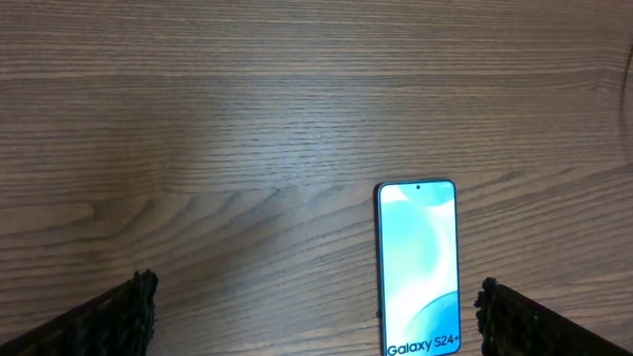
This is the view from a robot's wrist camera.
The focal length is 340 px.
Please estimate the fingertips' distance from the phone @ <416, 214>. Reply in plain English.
Measured at the fingertips, my distance to the phone @ <416, 214> is 218 millimetres.
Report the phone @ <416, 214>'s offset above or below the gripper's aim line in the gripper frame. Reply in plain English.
The up/down move of the end effector in its own frame that lines it up with the phone @ <416, 214> is 88 millimetres down.
